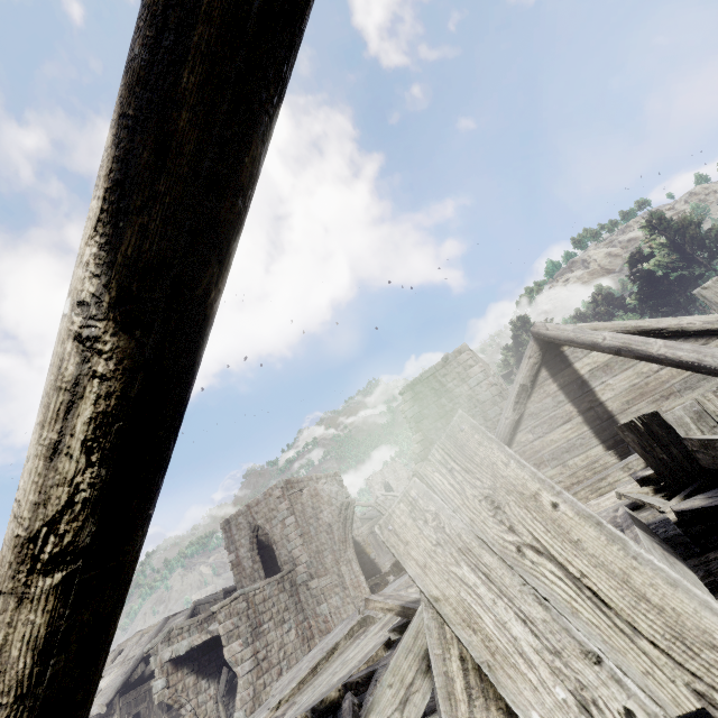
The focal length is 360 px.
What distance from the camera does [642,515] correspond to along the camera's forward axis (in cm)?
267

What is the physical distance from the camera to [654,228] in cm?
3991

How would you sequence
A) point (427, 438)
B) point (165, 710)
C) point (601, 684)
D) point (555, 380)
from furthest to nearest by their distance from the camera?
point (165, 710)
point (427, 438)
point (555, 380)
point (601, 684)

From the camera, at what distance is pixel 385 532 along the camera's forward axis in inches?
48.9

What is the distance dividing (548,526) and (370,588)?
24.4m

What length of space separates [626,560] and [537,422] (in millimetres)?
8870

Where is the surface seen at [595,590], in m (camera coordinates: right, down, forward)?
(0.58, 0.56, 0.88)

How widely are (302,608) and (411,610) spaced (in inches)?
761

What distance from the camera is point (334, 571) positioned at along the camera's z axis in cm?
1883

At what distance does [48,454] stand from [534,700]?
60.0 inches

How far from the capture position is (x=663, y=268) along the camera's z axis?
38062mm

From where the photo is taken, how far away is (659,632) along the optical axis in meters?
0.79

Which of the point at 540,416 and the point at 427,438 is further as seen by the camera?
the point at 427,438

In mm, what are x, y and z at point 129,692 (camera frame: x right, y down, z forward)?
(-13630, 19828, 21328)

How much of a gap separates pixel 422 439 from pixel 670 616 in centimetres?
1750

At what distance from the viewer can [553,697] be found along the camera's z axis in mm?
855

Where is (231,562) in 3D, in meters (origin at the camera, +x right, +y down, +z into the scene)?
(-7.84, 12.53, 22.09)

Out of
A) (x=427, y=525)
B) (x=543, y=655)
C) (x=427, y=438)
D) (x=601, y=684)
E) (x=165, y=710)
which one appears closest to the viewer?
(x=601, y=684)

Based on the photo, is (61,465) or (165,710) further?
(165,710)

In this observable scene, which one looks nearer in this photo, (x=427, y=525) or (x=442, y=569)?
(x=442, y=569)

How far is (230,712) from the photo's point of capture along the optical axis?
2333 centimetres

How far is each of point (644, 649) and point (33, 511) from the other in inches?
67.9

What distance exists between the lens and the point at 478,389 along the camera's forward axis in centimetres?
1689
